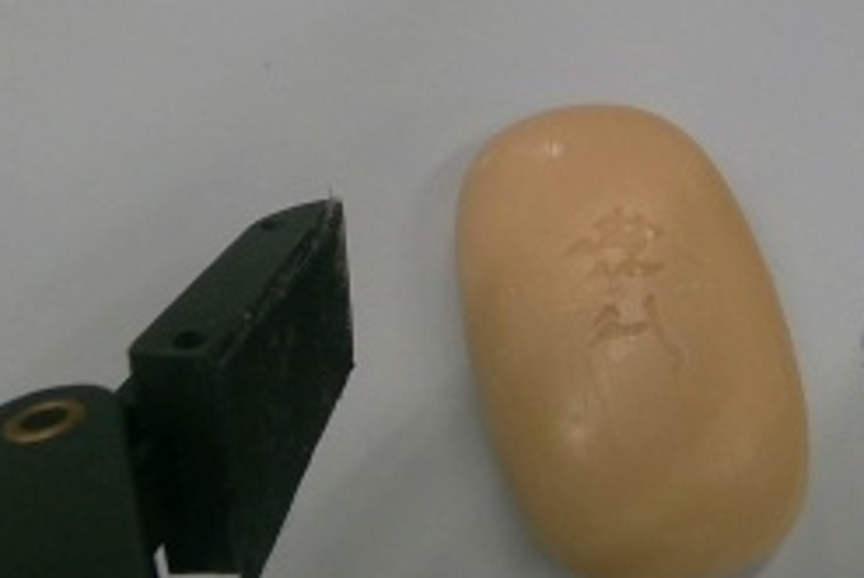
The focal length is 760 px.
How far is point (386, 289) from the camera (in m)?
0.157
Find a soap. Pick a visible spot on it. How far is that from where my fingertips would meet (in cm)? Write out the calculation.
Where the fingertips would meet: at (593, 254), depth ≈ 11.4 cm
Soap: at (634, 341), depth ≈ 12.9 cm
Forward = object depth − fingertip depth = 12.9 − 11.4 = 1.5 cm
Right of the fingertips ≈ 0.8 cm
Down from the fingertips ≈ 1.6 cm
Total distance = √(forward² + right² + down²) = √(1.5² + 0.8² + 1.6²) = 2.3 cm
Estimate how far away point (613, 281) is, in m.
0.134
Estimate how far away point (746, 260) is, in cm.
13.9
